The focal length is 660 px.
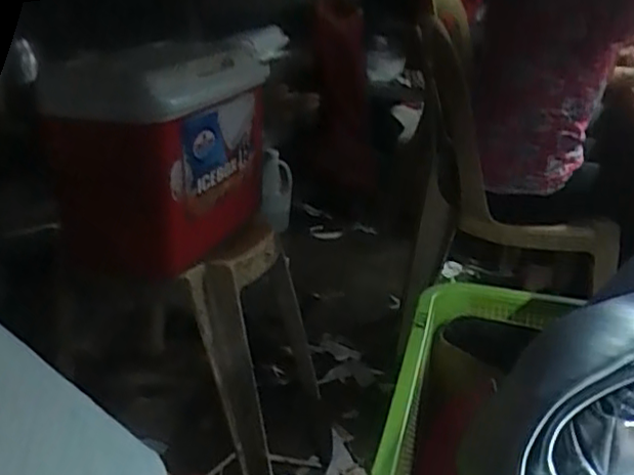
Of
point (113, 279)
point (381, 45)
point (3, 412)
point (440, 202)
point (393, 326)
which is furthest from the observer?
point (381, 45)

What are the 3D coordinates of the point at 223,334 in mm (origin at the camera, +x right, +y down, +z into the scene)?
(-146, 151, 1026)

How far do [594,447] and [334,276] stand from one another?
4.288 ft

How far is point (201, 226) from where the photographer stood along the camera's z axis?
3.210ft

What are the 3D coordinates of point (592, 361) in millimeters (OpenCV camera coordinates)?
(137, 62, 327)

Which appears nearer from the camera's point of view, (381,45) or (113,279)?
(113,279)

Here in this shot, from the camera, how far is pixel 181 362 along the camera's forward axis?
141.9cm

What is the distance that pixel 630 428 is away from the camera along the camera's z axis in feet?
1.022

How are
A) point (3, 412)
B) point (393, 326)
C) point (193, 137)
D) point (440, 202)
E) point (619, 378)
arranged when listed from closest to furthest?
point (3, 412), point (619, 378), point (193, 137), point (440, 202), point (393, 326)

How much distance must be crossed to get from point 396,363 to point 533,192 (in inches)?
17.28

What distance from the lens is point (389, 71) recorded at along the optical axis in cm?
201.4

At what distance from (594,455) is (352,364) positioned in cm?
108.9

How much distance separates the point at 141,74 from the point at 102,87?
58mm

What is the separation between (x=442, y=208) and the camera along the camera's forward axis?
4.212ft

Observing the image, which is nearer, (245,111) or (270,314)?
(245,111)

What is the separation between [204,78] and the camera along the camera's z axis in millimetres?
907

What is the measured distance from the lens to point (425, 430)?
551 mm

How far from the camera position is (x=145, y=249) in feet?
3.209

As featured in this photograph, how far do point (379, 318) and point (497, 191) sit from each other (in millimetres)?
412

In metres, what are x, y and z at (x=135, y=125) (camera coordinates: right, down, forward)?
(-0.240, -0.149, 0.870)

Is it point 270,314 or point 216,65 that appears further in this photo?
point 270,314

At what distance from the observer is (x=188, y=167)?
927mm

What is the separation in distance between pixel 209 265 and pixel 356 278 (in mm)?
673
